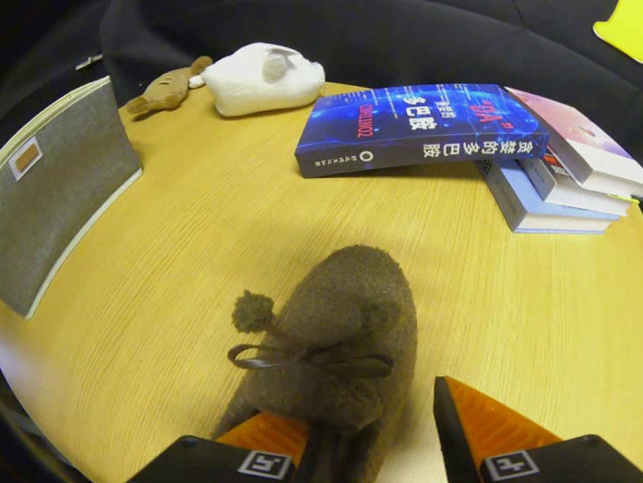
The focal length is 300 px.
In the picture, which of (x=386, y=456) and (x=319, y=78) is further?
(x=319, y=78)

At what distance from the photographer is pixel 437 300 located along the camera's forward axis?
0.738 feet

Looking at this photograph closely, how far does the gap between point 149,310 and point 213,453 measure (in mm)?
203

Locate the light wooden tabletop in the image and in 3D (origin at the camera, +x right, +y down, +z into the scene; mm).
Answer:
[556,315], at (204, 75, 201)

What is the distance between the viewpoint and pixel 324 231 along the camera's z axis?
10.98 inches

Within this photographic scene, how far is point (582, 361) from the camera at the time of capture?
167 millimetres

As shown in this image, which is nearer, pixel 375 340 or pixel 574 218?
pixel 375 340

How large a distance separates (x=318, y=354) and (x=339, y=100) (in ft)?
1.229

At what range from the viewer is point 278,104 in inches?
16.42

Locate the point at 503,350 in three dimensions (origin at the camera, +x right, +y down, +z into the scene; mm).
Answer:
(137, 98, 189)

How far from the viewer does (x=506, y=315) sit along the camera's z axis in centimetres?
20.9

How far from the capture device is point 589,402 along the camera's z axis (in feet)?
0.461

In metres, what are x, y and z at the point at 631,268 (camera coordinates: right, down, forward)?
(0.368, 0.030, 0.221)

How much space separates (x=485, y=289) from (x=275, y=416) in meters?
0.206

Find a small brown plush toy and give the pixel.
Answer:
(168, 90)

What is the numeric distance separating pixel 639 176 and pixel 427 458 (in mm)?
415

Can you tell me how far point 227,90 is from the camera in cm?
37.9

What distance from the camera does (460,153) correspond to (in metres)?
0.274

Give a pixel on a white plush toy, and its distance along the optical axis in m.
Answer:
(261, 78), 0.371 m

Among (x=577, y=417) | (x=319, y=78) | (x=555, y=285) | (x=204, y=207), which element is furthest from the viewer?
(x=319, y=78)
